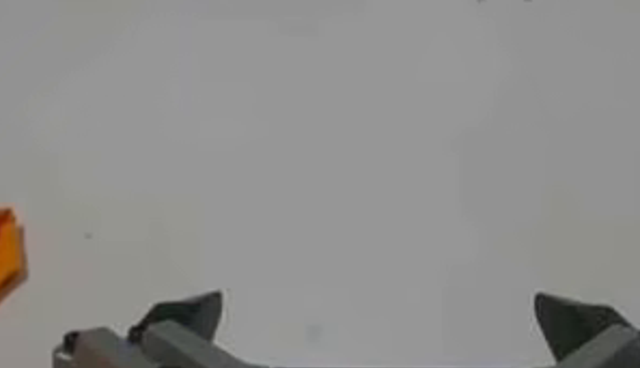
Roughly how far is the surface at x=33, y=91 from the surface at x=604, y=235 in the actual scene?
14.7in
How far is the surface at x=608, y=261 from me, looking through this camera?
11.7in
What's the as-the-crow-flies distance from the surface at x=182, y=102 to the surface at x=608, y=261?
10.5in
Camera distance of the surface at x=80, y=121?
17.6in
